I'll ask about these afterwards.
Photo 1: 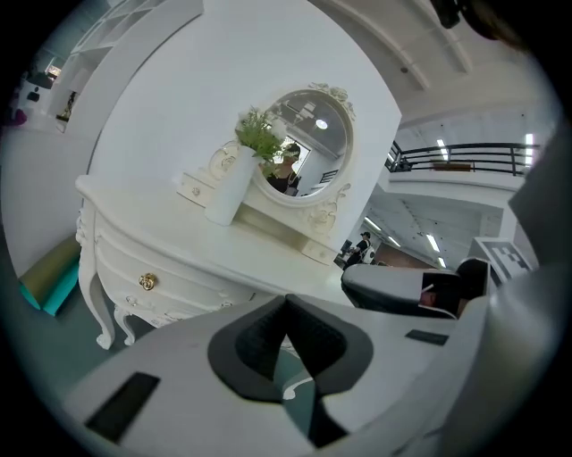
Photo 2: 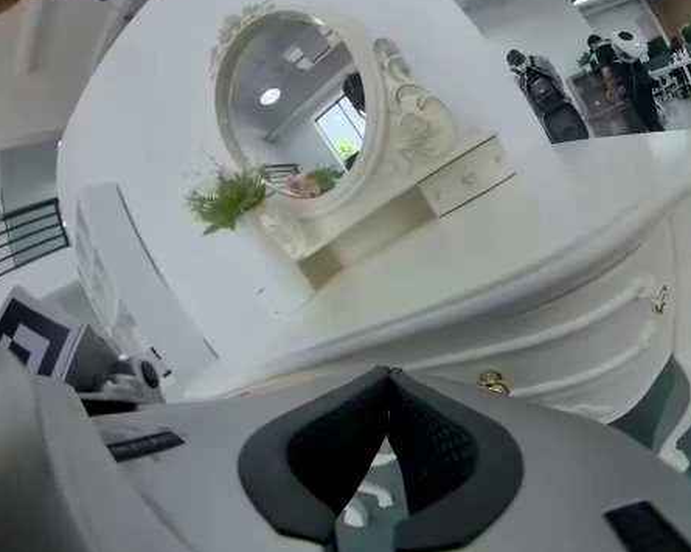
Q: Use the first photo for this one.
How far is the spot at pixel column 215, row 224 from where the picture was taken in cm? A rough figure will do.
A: Maybe 36cm.
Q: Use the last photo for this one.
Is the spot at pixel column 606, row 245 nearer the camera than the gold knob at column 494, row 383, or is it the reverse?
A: the spot at pixel column 606, row 245
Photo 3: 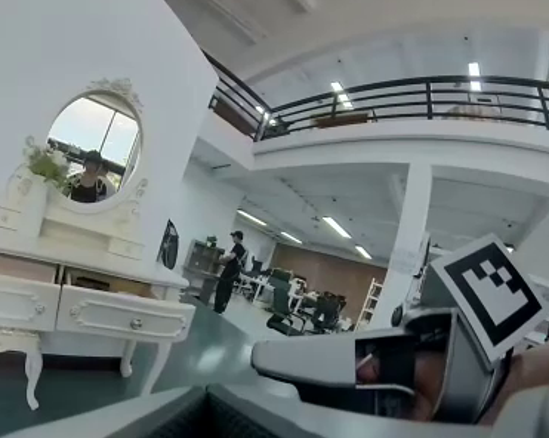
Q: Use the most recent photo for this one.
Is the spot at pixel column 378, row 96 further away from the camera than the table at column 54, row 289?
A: Yes
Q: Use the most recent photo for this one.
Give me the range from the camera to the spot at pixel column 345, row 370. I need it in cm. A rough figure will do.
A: That's 11cm.
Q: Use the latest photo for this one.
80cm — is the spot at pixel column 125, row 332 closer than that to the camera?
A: Yes
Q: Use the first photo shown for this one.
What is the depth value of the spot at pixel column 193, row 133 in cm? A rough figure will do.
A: 45cm, roughly.
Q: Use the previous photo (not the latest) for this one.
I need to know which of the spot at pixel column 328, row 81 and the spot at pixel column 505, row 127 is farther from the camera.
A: It would be the spot at pixel column 328, row 81.
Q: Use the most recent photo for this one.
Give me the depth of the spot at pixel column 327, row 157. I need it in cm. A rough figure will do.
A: It's roughly 295cm from the lens.
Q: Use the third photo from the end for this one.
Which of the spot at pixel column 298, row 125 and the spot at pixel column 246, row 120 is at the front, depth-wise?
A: The closer one is the spot at pixel column 246, row 120.
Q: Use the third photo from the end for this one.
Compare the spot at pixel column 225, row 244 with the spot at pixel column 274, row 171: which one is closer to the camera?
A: The spot at pixel column 225, row 244, I think.
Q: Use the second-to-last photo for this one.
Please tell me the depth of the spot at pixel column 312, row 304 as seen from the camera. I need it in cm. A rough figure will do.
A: 46cm from the camera.
